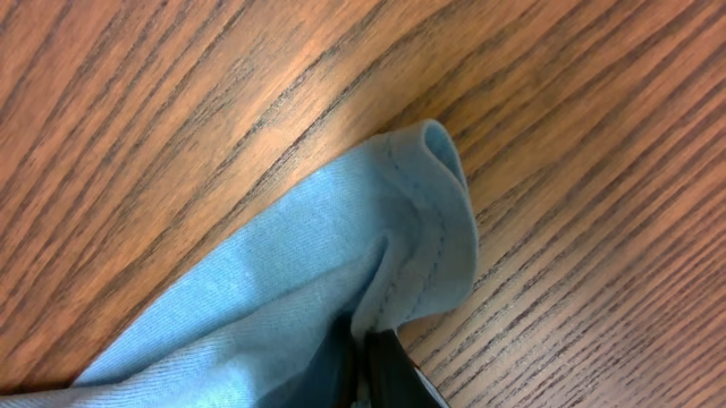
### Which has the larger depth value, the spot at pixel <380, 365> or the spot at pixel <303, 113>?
the spot at pixel <303, 113>

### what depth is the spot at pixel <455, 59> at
8.5 cm

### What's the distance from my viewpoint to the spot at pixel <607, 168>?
8.8 cm

